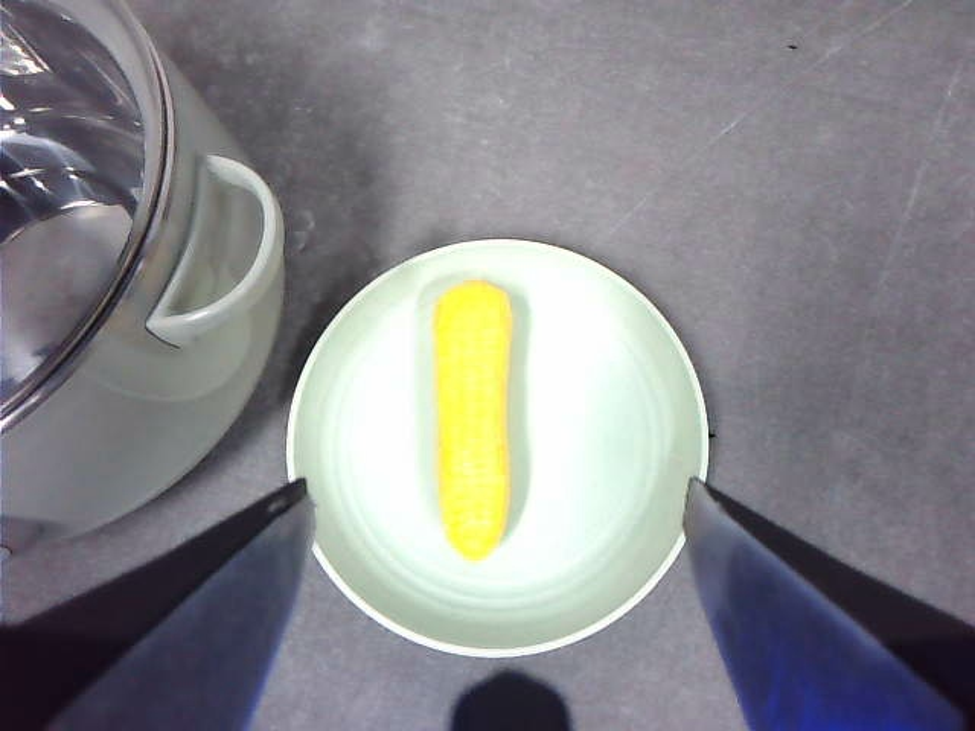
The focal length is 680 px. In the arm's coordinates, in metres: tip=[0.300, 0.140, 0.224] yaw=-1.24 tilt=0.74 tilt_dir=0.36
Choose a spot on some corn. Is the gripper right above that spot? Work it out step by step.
Corn: at (471, 421)
Going straight down, the gripper lands at: (503, 574)
Error right in the picture ≈ -0.015 m
Error up in the picture ≈ 0.064 m
Picture right, in the arm's axes = (cos(yaw), sin(yaw)) = (cos(-1.24), sin(-1.24)) = (0.325, -0.946)
Picture up, in the arm's axes = (-sin(yaw), cos(yaw)) = (0.946, 0.325)
Move = error right * picture right + error up * picture up = -0.015 * (0.325, -0.946) + 0.064 * (0.946, 0.325) = (0.056, 0.035) m
Goal = tip + move = (0.300, 0.140) + (0.056, 0.035) = (0.356, 0.175) m
Length of the move = sqrt(0.056^2 + 0.035^2) = 0.066 m
Lined up (within 0.02 m)? 0.066 >= 0.02, so no
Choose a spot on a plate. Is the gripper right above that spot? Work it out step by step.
Plate: at (610, 383)
Going straight down, the gripper lands at: (503, 574)
Error right in the picture ≈ 0.055 m
Error up in the picture ≈ 0.094 m
Picture right, in the arm's axes = (cos(yaw), sin(yaw)) = (cos(-1.24), sin(-1.24)) = (0.325, -0.946)
Picture up, in the arm's axes = (-sin(yaw), cos(yaw)) = (0.946, 0.325)
Move = error right * picture right + error up * picture up = 0.055 * (0.325, -0.946) + 0.094 * (0.946, 0.325) = (0.107, -0.021) m
Goal = tip + move = (0.300, 0.140) + (0.107, -0.021) = (0.407, 0.119) m
Length of the move = sqrt(0.107^2 + (-0.021)^2) = 0.109 m
Lined up (within 0.02 m)? 0.109 >= 0.02, so no
